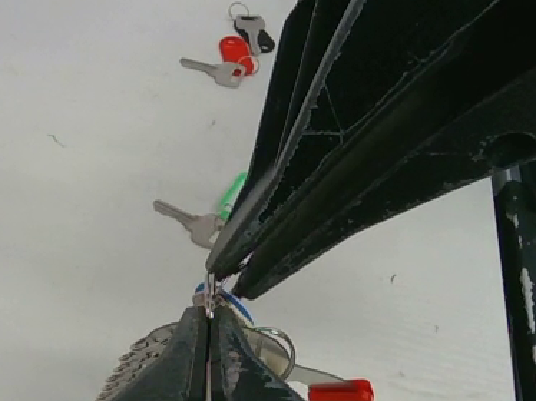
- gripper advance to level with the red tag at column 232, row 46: 330 mm.
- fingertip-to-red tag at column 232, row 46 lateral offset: Right 17 mm.
